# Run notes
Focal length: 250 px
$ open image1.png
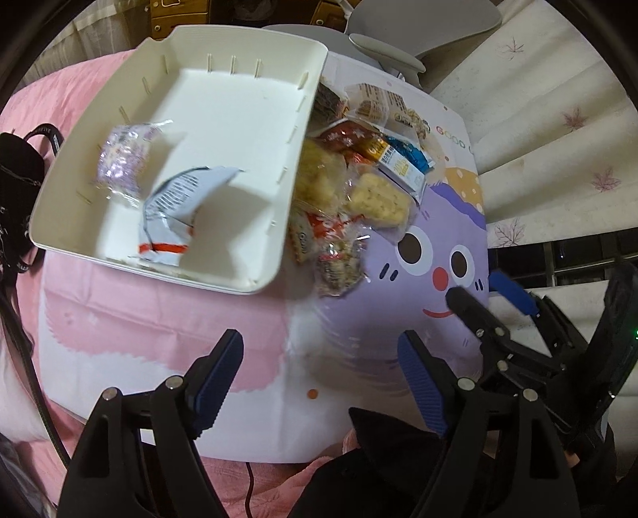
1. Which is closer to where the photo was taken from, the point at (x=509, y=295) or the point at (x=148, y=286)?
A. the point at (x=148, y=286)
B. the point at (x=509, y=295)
B
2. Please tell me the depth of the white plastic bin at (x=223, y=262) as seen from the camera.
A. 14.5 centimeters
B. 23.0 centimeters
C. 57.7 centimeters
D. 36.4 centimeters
B
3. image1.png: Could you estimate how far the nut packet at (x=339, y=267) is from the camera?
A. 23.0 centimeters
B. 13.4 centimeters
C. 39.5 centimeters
A
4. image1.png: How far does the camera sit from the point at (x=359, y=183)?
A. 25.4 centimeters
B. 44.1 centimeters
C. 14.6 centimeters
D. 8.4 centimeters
A
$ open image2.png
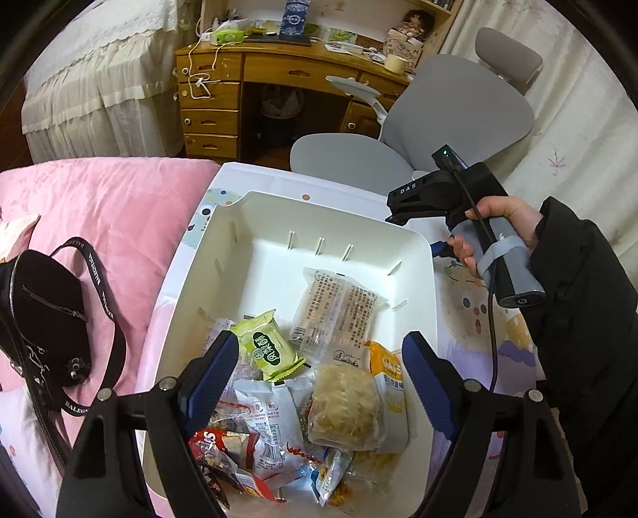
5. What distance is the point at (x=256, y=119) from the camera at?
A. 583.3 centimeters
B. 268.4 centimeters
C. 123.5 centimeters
C
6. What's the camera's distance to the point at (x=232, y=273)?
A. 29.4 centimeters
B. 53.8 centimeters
A
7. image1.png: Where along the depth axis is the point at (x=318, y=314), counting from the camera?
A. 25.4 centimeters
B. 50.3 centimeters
A
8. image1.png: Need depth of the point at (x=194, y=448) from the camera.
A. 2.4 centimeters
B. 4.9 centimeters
B
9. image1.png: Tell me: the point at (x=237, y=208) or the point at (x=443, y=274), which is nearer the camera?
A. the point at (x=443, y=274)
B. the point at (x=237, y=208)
B
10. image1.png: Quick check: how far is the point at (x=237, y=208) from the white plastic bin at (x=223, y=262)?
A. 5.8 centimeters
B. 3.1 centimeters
A
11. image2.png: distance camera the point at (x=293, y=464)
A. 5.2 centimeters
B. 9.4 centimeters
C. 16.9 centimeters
C
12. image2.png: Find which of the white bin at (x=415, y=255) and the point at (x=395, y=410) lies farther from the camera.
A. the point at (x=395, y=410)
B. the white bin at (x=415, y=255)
B
